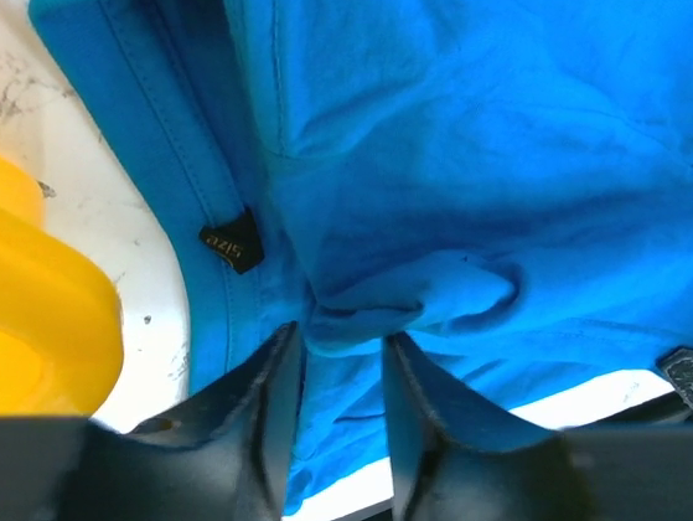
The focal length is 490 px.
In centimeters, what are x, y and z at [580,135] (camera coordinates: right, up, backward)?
(7.4, 3.9, -15.3)

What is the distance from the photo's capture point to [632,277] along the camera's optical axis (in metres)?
0.162

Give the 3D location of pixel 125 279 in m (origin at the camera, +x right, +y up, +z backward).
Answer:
(-0.063, -0.006, -0.138)

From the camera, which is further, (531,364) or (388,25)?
(531,364)

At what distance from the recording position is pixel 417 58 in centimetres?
10.0

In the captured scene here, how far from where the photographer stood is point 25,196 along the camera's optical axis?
10.7 centimetres

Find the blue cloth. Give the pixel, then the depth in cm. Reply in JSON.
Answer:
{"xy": [497, 161], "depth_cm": 14.9}

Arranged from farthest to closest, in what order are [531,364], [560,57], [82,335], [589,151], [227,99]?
1. [531,364]
2. [589,151]
3. [560,57]
4. [227,99]
5. [82,335]

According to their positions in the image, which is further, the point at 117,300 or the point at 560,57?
the point at 560,57

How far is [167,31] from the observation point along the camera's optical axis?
108 mm

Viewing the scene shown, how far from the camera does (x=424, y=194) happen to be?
150 mm

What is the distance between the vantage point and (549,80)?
0.129 metres

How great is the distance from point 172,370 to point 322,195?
0.082 metres

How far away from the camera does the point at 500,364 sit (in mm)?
230

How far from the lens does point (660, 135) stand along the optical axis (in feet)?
0.577

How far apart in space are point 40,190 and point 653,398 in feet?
1.351

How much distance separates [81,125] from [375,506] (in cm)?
25.7
